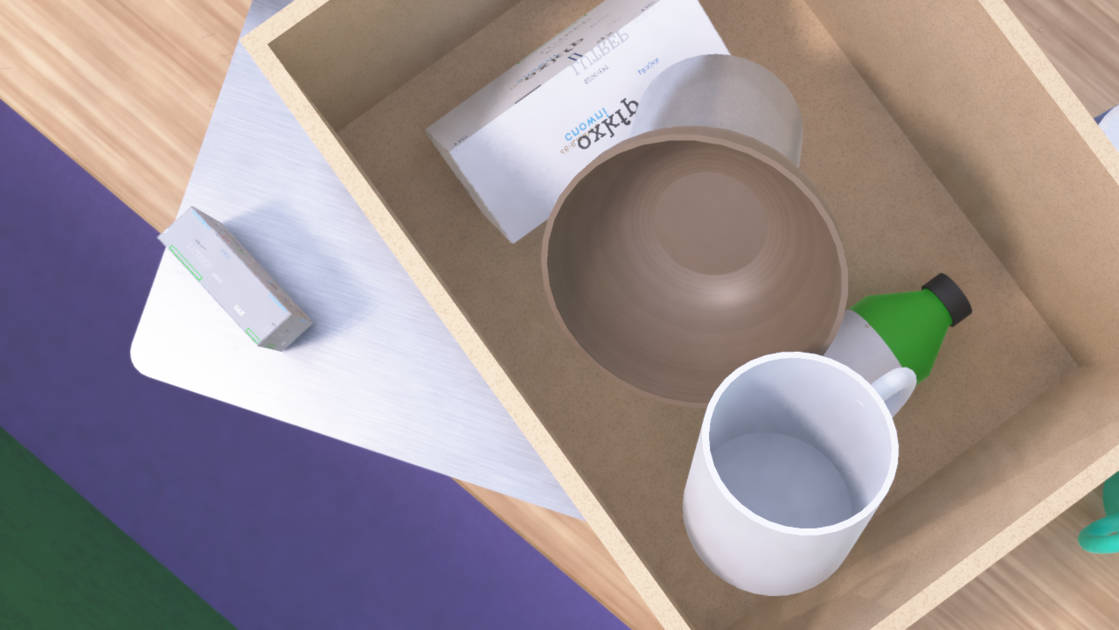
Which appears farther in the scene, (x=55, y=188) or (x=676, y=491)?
(x=55, y=188)

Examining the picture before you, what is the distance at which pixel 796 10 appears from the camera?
91.4cm

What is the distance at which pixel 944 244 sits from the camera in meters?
0.90

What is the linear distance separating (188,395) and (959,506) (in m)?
1.11

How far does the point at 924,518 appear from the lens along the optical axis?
0.80m

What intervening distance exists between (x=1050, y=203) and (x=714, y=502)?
0.852 ft

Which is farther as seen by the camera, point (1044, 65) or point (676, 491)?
point (676, 491)

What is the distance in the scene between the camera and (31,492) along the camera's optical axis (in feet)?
5.09

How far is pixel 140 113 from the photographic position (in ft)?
3.00

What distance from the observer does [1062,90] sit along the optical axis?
691 mm

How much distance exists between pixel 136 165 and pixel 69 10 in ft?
0.35

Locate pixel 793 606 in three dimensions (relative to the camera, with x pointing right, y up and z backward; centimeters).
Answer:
(12.9, -16.1, -82.0)

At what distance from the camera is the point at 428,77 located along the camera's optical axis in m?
0.91

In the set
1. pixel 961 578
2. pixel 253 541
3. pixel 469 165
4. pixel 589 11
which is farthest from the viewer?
pixel 253 541

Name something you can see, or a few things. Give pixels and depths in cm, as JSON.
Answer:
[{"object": "box", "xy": [565, 106], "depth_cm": 80.7}, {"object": "bowl", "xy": [692, 261], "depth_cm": 76.2}]

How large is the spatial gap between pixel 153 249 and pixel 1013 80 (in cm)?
119.6

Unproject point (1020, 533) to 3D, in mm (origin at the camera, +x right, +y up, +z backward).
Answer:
(210, -100, -677)

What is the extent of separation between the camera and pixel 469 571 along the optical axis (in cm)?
167.2
